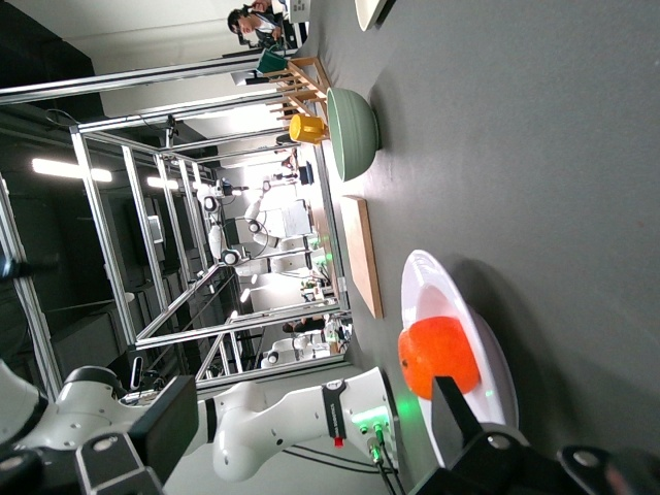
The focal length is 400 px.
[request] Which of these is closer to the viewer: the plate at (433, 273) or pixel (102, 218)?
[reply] It looks like the plate at (433, 273) is nearer.
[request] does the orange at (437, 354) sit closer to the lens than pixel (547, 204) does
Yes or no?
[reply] no
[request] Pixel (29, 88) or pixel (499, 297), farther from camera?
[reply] Pixel (29, 88) is more distant.
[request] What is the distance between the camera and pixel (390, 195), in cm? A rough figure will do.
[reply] Its depth is about 54 centimetres.
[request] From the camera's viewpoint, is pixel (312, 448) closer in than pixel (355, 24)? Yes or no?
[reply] no
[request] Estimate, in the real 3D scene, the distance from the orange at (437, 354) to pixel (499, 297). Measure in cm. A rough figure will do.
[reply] The distance is about 7 centimetres.
